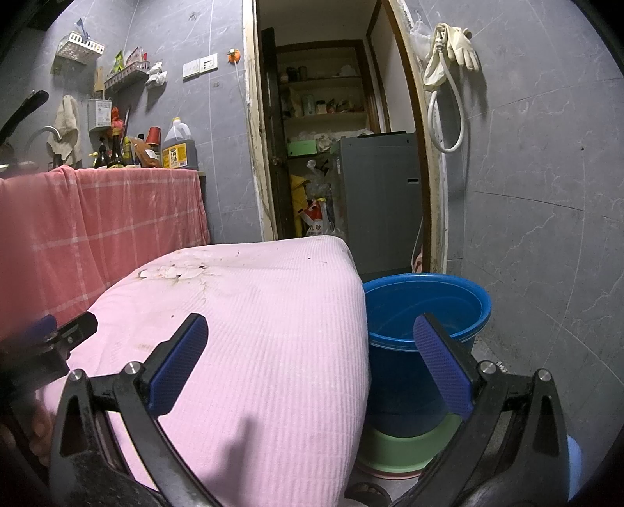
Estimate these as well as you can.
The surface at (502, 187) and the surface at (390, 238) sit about 2.4 feet from each other.
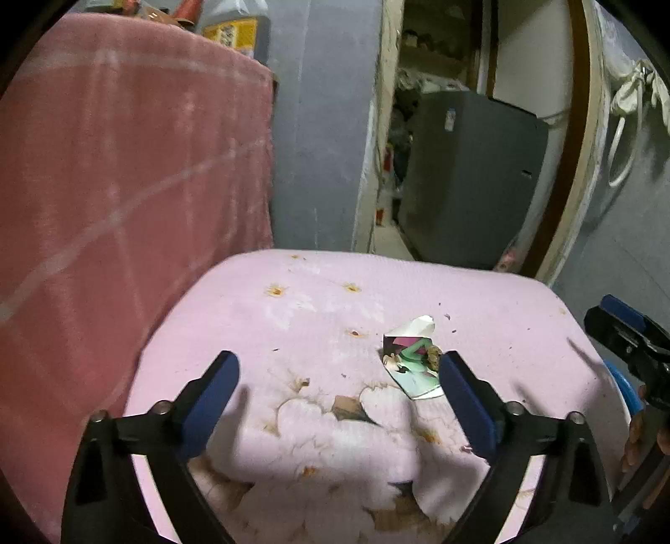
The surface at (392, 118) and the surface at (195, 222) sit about 4.7 feet from each other.
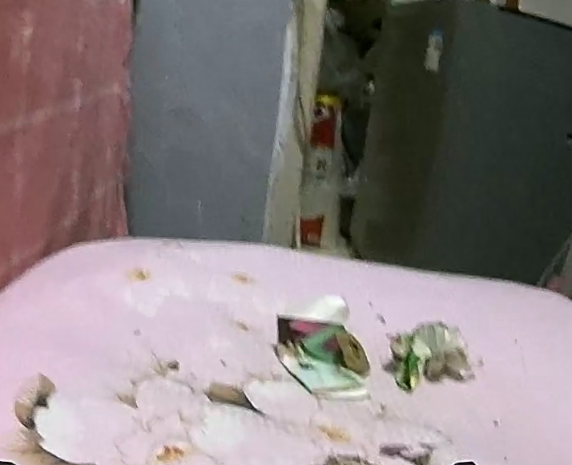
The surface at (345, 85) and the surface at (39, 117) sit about 4.7 feet from each other.
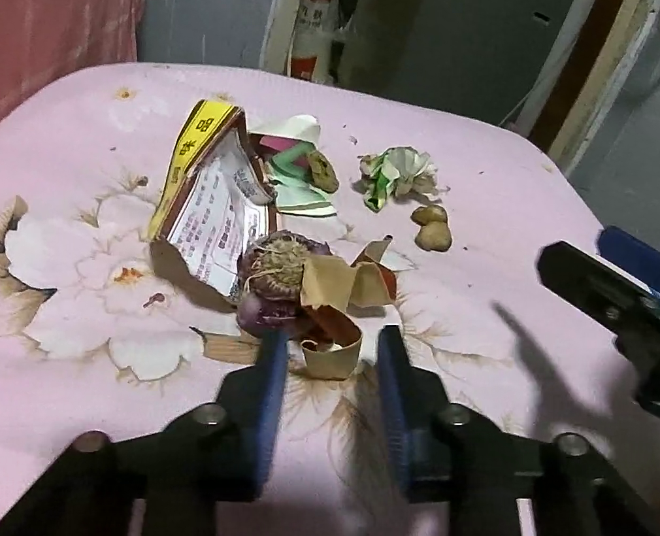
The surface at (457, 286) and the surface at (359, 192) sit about 0.3 feet from each other.
